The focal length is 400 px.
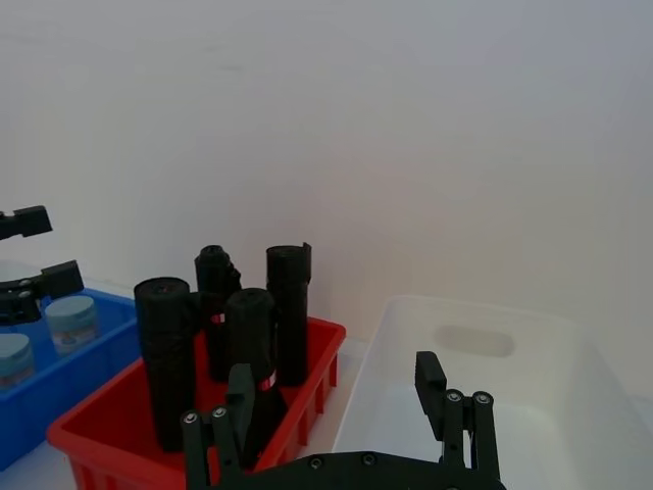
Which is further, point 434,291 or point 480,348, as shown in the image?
point 434,291

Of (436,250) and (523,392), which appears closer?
(523,392)

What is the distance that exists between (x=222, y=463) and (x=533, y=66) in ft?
1.44

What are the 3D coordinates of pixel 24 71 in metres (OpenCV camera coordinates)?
(-0.459, -0.266, 0.609)

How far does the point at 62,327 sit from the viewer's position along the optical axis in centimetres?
44.6

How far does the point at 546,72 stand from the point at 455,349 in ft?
0.98

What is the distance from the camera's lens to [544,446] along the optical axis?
387mm

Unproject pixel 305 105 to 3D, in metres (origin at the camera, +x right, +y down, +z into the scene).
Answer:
(-0.023, -0.169, 0.486)

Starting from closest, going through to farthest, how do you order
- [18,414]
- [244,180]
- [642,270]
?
[18,414] < [642,270] < [244,180]

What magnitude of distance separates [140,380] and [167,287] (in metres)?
0.11

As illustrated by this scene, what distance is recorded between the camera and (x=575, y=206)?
1.387 ft

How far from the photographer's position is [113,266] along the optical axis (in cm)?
68.9

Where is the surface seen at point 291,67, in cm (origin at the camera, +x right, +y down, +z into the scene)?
(-4.0, -21.2, 47.8)

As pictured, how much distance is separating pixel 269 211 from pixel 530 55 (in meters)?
0.35

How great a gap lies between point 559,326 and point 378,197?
0.783ft

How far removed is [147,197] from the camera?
612mm

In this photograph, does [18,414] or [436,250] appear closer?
[18,414]

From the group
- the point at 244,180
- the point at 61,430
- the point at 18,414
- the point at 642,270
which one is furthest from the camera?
the point at 244,180

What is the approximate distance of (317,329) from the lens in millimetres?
467

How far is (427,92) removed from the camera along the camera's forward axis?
0.44 metres

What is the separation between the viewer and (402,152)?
46.5cm

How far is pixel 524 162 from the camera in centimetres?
42.5

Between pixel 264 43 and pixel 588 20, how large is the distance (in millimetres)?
337
